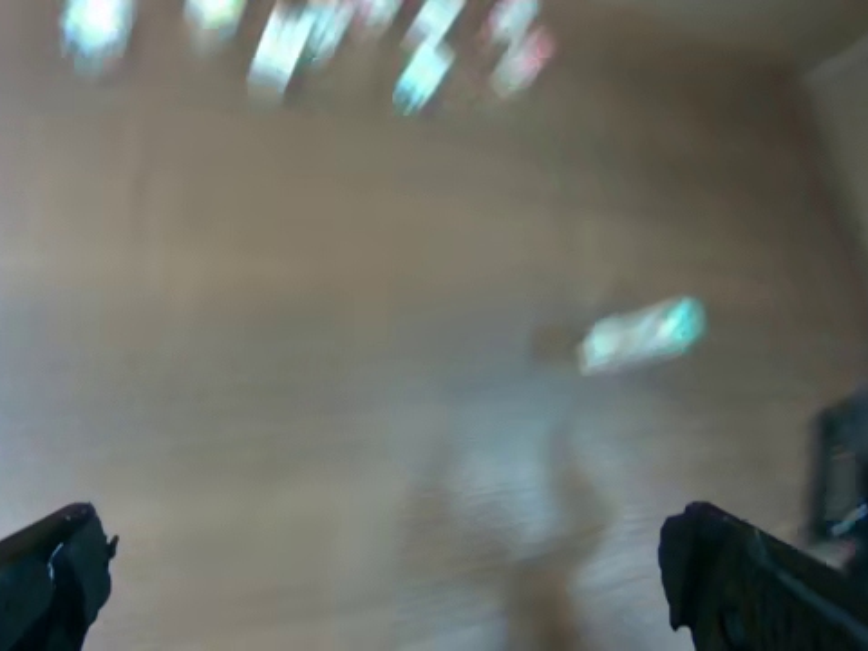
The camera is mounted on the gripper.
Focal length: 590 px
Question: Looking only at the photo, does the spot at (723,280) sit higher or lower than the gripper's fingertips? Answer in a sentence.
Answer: In the photo, the spot at (723,280) appears higher than the gripper's fingertips.

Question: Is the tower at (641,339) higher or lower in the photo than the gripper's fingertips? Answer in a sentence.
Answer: In the photo, the tower at (641,339) appears higher than the gripper's fingertips.

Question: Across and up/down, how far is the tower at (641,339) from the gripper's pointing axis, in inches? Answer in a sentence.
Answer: The in-plane displacement from the gripper axis to the tower at (641,339) amounts to 7.8 inches to the right and 5.7 inches down.

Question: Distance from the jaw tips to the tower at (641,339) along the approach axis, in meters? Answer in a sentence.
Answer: The forward distance from the fingertips along the approach axis to the tower at (641,339) is 0.348 meters.

